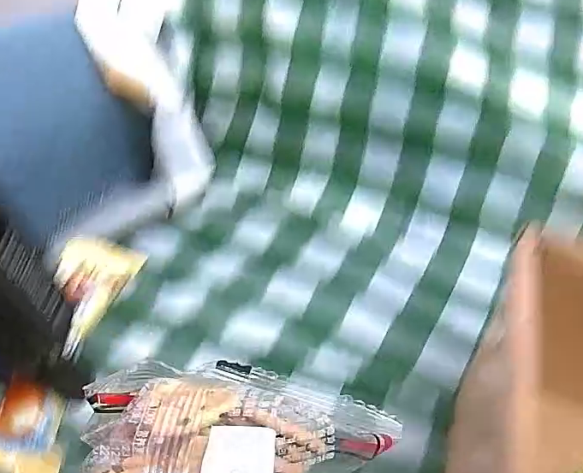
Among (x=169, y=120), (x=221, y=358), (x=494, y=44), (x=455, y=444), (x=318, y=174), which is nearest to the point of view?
(x=455, y=444)

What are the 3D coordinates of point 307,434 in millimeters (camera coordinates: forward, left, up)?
(128, -4, -40)

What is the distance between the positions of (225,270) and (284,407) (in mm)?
363

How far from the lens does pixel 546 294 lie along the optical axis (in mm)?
355

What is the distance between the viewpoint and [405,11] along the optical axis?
1.761 feet

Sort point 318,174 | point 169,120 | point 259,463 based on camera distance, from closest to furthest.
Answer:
point 259,463
point 169,120
point 318,174

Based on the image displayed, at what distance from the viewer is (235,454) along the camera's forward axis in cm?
10.8

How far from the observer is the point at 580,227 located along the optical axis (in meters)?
0.554

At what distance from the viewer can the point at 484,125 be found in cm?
55.0

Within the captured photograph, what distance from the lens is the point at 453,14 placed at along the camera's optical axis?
55.4cm

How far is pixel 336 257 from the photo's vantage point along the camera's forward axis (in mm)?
527

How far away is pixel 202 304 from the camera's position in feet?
1.473

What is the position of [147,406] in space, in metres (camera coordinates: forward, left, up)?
(0.124, 0.029, -0.034)

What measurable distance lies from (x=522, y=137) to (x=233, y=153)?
0.919 feet

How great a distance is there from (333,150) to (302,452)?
50.6cm

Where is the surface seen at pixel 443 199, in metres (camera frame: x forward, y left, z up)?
(0.591, -0.143, 0.038)

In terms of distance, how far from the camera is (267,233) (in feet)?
1.769

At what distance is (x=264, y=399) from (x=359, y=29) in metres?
0.484

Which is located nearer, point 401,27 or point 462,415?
point 462,415

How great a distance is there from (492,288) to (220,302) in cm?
23.5

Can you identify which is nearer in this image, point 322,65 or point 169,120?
point 169,120

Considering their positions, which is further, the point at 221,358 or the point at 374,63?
the point at 374,63

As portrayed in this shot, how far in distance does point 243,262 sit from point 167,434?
38.6cm
